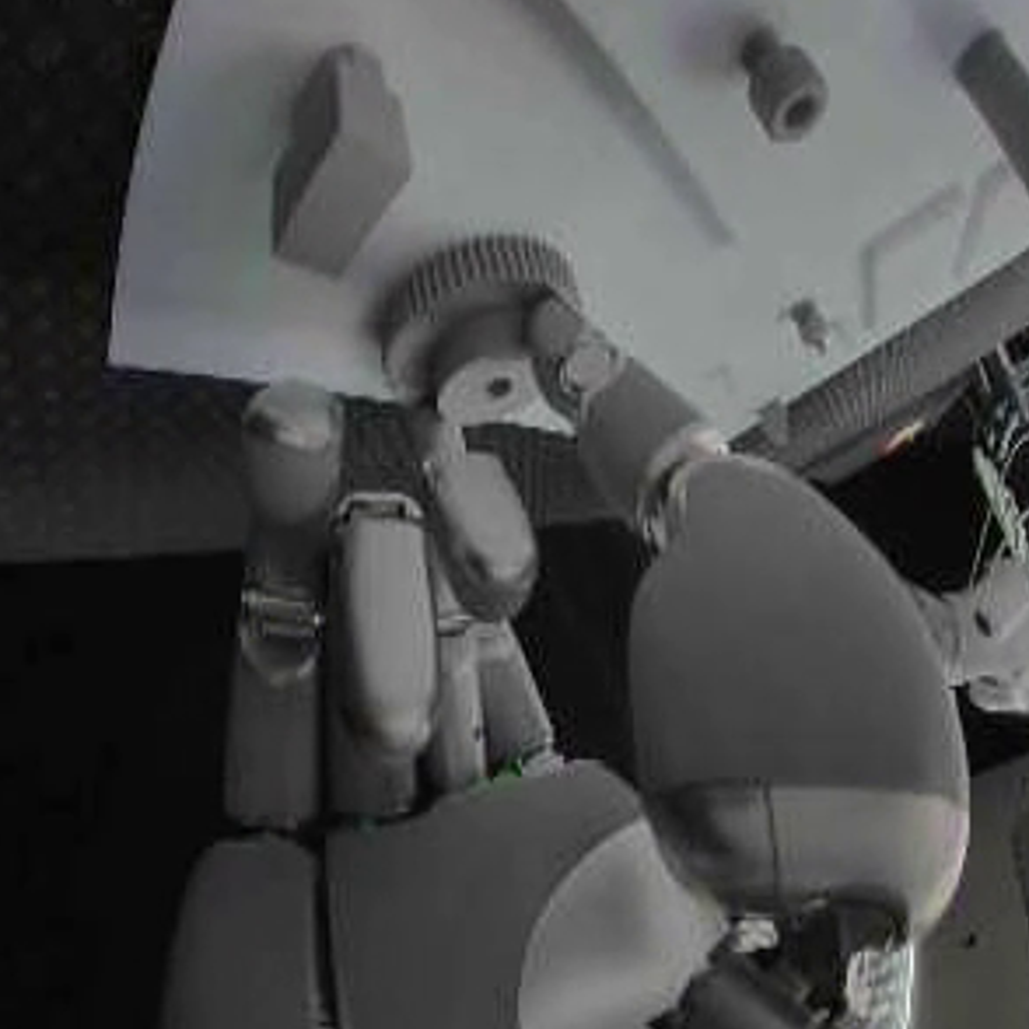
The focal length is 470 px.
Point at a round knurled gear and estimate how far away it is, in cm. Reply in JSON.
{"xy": [467, 302], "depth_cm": 11.2}
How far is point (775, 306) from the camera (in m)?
0.195
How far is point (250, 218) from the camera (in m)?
0.079
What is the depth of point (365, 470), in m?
0.197
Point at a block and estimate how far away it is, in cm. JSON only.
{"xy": [337, 148], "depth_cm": 4.9}
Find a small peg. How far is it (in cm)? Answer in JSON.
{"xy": [782, 85], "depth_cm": 6.2}
